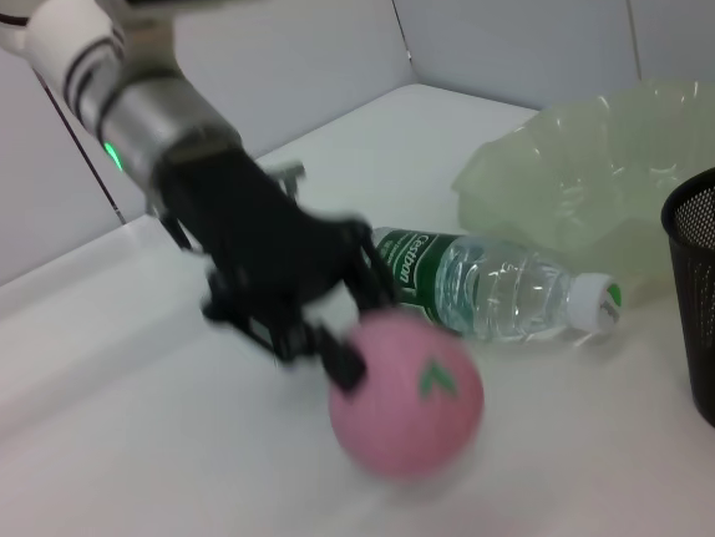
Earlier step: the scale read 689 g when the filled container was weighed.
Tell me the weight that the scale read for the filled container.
The scale read 689 g.

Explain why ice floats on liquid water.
Ice floats because water expands as it freezes, making ice less dense than liquid water.

Please determine how far apart pixel column 635, row 60 and the green label @ column 421, row 266 are.
Roughly 10.9 inches

Looking at this photo, what's the depth of the green label @ column 421, row 266?
Roughly 18.2 inches

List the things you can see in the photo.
Robot gripper, pink round object, plastic bottle, pale green bowl, black mesh container

Between pixel column 643, row 410 and pixel column 125, row 181, which is at greater depth?
Pixel column 125, row 181

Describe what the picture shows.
A black robotic gripper is at a pink round object with a green mark on a white surface, with a clear bottle lying on its side, a pale green wavy-edged bowl and a black mesh container nearby.

Work out how far pixel column 96, row 503 is from pixel column 437, row 508.
Roughly 8.7 inches

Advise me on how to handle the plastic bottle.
Grip it gently around the middle so that the thin plastic doesn't crush or roll away.

